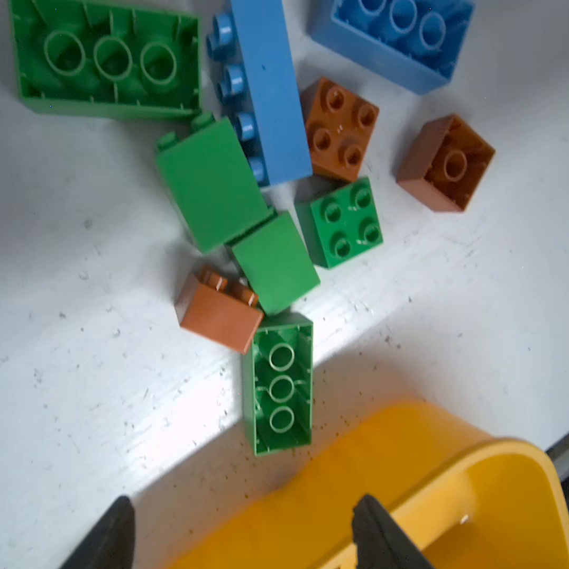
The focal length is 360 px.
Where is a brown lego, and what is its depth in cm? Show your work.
Pixel: (443, 166)
Endpoints: (412, 144), (479, 181)
Span in pixels = sqrt((479 - 412)**2 + (181 - 144)**2) = 77 px
Real span ~ 3.7 cm
Depth = focal length * real span / span in pixels = 360 * 3.7 / 77 = 17.3 cm
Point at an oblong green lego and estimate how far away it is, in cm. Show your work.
Pixel: (278, 360)
Endpoints: (277, 316), (279, 450)
Span in pixels = sqrt((279 - 277)**2 + (450 - 316)**2) = 134 px
Real span ~ 6.7 cm
Depth = focal length * real span / span in pixels = 360 * 6.7 / 134 = 18.0 cm
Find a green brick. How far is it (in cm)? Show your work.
Pixel: (105, 58)
Endpoints: (15, 58), (199, 60)
Span in pixels = sqrt((199 - 15)**2 + (60 - 58)**2) = 184 px
Real span ~ 6.4 cm
Depth = focal length * real span / span in pixels = 360 * 6.4 / 184 = 12.5 cm
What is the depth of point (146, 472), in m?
0.19
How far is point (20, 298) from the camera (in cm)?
15.8
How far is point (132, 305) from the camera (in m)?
0.17
